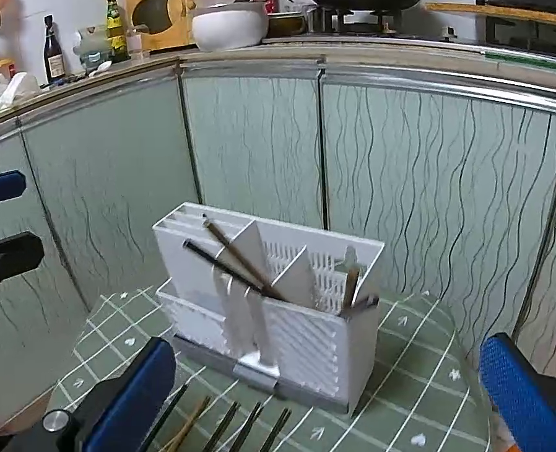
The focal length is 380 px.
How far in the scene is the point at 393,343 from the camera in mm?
454

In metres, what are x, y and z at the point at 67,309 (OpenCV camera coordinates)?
(-0.552, 0.209, 0.863)

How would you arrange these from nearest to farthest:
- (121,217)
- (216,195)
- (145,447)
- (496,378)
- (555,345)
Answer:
(496,378), (145,447), (555,345), (121,217), (216,195)

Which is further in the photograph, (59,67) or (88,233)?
(59,67)

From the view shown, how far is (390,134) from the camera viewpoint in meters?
0.629

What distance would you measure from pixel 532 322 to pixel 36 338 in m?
1.110

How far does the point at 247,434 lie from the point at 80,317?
727 mm

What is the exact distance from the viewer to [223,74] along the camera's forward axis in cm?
83.4

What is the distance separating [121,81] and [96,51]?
0.520 m

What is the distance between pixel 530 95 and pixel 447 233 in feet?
0.954

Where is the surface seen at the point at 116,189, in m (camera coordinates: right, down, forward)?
(-0.412, -0.093, 0.907)

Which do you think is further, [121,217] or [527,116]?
[121,217]

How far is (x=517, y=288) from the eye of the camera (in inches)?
22.35

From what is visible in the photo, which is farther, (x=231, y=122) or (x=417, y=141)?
(x=231, y=122)

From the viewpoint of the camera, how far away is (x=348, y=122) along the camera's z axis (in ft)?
2.216

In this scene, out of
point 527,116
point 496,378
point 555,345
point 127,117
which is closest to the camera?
point 496,378

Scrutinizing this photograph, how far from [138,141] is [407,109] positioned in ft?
2.170

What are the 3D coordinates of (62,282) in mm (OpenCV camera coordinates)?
(-546, 133, 840)

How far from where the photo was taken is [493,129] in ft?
1.634

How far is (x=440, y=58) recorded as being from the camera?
0.509m

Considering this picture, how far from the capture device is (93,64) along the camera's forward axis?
3.788 feet

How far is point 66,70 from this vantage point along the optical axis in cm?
115.8

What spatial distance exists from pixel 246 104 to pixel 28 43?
90.7 cm
